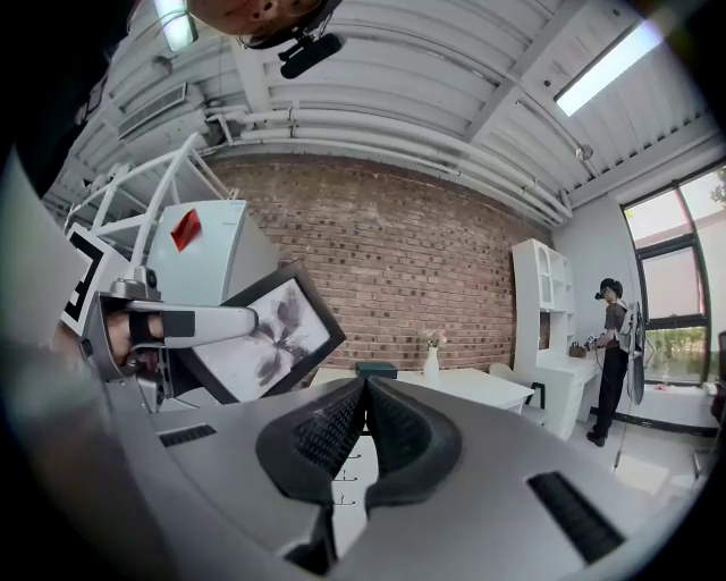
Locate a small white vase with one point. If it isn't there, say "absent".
x=431, y=361
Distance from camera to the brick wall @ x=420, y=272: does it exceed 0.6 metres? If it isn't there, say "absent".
Yes
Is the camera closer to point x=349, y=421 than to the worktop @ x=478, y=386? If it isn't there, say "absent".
Yes
